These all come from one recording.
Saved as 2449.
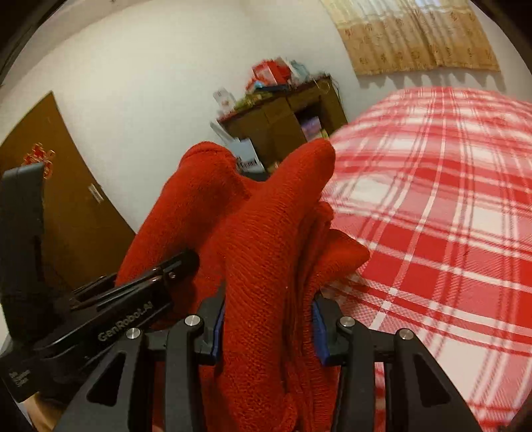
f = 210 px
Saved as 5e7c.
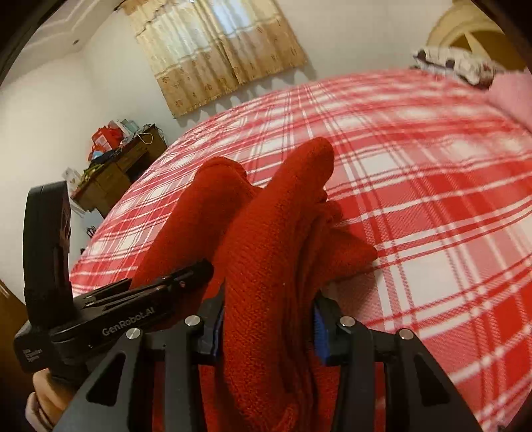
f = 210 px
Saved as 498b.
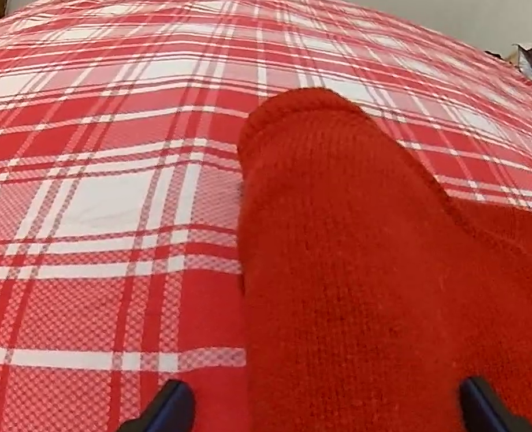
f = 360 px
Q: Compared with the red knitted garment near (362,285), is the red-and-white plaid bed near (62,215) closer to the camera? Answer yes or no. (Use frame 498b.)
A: no
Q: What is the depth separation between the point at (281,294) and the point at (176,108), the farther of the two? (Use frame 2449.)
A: 1298 millimetres
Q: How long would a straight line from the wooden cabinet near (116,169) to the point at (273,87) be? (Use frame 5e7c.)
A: 1677 millimetres
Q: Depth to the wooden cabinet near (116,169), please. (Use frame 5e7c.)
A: 1437 millimetres
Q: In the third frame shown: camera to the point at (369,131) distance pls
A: 139 millimetres
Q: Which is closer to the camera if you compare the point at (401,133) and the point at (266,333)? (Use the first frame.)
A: the point at (266,333)
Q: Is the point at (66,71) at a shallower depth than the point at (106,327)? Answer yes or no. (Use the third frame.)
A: no
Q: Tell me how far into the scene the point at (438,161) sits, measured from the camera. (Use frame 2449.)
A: 206 millimetres
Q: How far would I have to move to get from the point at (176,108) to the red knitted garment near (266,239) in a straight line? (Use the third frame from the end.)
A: 1814 millimetres
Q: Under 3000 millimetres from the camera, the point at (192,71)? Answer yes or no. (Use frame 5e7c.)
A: yes
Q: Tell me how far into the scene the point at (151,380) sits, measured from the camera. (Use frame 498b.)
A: 106 millimetres
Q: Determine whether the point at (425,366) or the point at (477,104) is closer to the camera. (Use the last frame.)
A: the point at (425,366)
